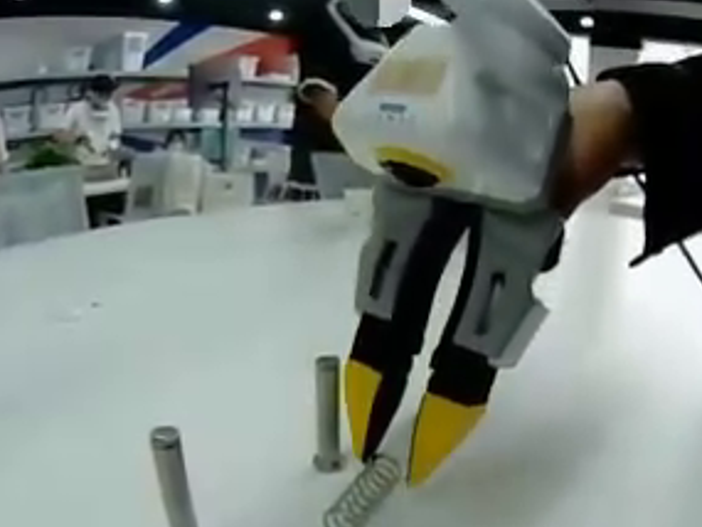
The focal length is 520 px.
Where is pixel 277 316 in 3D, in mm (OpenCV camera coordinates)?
(-70, 48, 489)

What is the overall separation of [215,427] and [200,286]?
33.1 centimetres

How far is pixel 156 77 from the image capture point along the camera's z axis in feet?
14.147

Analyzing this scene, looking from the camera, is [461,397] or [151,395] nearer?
[461,397]

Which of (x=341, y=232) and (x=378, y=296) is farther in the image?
(x=341, y=232)

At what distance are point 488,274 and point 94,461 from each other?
8.72 inches

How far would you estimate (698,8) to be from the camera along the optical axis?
339.6 centimetres

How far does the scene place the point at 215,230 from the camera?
3.306 feet

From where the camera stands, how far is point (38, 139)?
12.578 ft

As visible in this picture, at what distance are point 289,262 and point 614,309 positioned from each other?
1.413 feet

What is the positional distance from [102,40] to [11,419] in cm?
475.3

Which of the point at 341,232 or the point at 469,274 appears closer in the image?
the point at 469,274

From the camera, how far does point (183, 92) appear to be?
442.8 cm

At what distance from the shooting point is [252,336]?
1.429ft

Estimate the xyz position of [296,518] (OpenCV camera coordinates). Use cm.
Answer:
(-2.7, 10.9, 20.8)

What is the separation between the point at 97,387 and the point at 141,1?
15.941 feet

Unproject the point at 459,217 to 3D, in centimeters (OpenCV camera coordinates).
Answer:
(4.6, -2.0, 22.3)

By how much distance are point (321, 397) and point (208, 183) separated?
3.149 meters

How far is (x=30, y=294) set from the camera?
56.9 cm

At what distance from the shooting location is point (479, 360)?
0.201 meters

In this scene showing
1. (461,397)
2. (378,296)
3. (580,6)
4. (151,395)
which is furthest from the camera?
(580,6)

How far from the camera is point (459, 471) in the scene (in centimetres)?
24.3

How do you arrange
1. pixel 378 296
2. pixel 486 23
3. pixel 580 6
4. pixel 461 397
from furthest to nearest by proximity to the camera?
1. pixel 580 6
2. pixel 378 296
3. pixel 461 397
4. pixel 486 23
